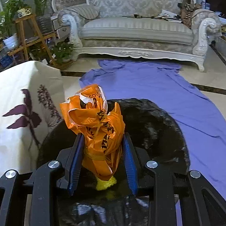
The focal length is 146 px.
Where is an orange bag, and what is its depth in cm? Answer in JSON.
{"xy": [97, 128], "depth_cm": 10.7}
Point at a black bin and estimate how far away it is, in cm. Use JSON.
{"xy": [162, 135], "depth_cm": 28.4}
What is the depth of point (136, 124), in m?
0.330
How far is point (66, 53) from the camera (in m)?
1.579
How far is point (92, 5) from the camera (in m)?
1.885
